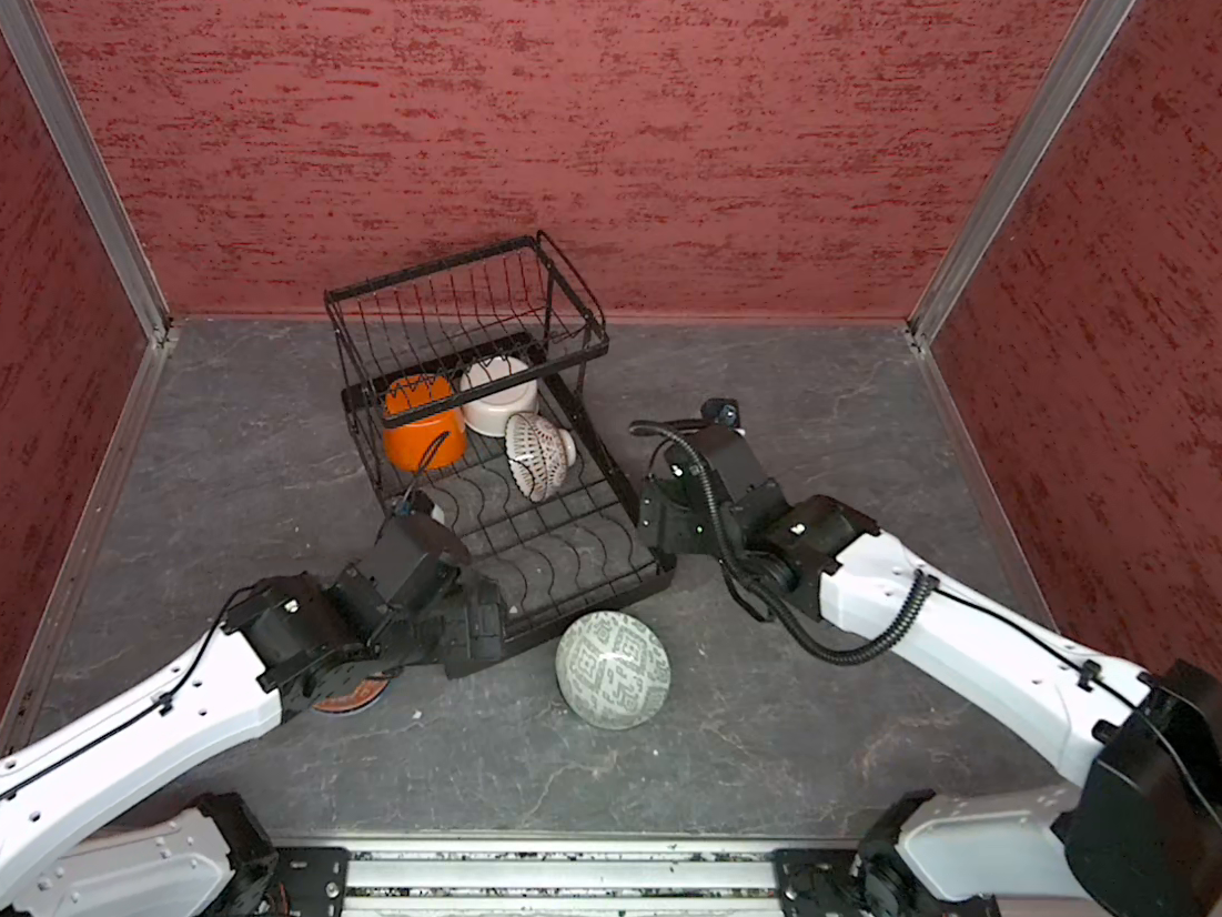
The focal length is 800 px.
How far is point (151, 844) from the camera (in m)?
0.59
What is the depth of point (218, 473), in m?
1.06
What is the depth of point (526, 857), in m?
0.78
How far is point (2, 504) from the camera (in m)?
0.90
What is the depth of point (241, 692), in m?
0.49
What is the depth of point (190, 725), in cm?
47.2
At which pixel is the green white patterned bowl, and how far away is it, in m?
(616, 672), 0.864 m
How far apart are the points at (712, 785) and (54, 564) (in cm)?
82.4
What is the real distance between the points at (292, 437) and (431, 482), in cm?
21.9
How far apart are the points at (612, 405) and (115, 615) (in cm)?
68.3
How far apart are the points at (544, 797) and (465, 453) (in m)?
0.42
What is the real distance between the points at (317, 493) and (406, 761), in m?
0.36
